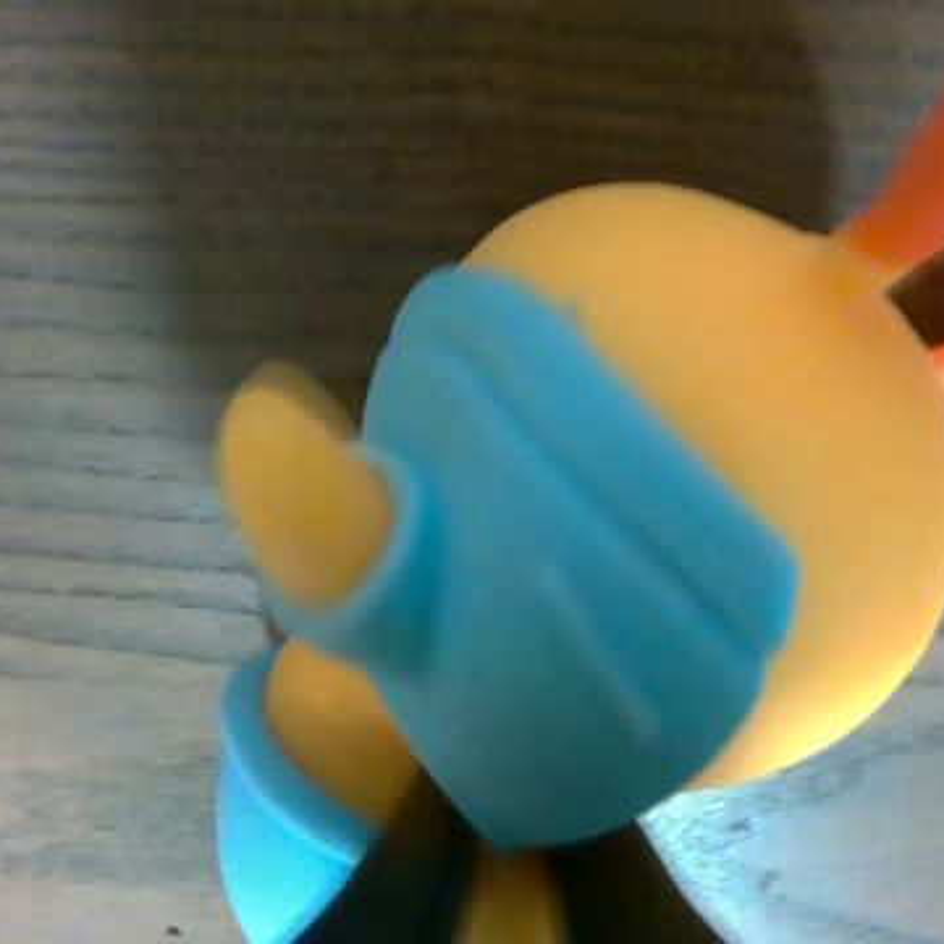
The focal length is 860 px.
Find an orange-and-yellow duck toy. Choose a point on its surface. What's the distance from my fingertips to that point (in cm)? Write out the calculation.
Where the fingertips would meet: pixel (493, 774), depth ≈ 9.5 cm
Orange-and-yellow duck toy: pixel (612, 559), depth ≈ 6.6 cm
Forward = object depth - fingertip depth = 6.6 - 9.5 = -2.9 cm
Right of the fingertips ≈ 0.9 cm
Down from the fingertips ≈ -2.7 cm
Distance = √(forward² + right² + down²) = √((-2.9)² + 0.9² + (-2.7)²) = 4.1 cm
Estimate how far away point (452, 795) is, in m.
0.073
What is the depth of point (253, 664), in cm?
11.9
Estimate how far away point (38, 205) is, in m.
0.092
